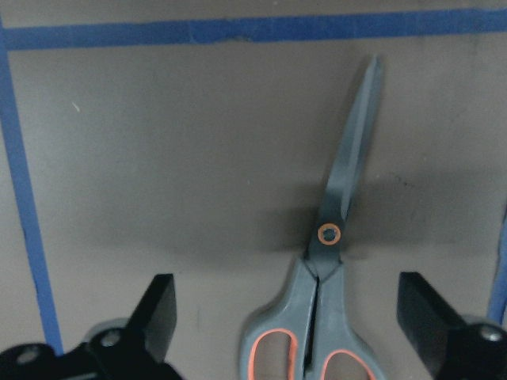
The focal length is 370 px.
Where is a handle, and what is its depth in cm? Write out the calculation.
Location: (289, 316)
Edges: (256, 317), (309, 324)
Apparent span = √((309 - 256)² + (324 - 317)²) = 53 px
Real span ≈ 3.0 cm
Distance from the camera = focal length × real span / apparent span = 370 × 3.0 / 53 = 20.9 cm
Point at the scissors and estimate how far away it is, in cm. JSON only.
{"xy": [309, 314], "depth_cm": 20.4}
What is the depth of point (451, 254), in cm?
19.3
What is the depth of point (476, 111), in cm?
17.3
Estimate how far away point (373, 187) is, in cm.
18.7
